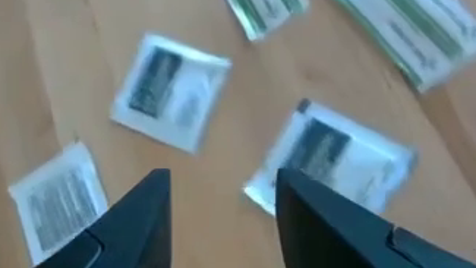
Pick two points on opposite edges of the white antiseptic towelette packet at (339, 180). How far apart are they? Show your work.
Actual size ≈ 5.3 cm
Opposite edges: (273, 147), (385, 203)
Apparent size = sqrt((385 - 273)^2 + (203 - 147)^2) = 125 px
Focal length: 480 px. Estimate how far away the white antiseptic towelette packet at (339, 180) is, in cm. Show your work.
Distance = focal length * actual size / apparent size = 480 * 5.3 / 125 = 20.4 cm
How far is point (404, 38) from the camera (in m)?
0.208
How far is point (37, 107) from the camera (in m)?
0.292
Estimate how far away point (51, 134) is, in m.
0.281
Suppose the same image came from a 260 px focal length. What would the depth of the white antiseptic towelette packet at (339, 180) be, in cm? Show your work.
Distance = focal length * actual size / apparent size = 260 * 5.3 / 125 = 11.0 cm
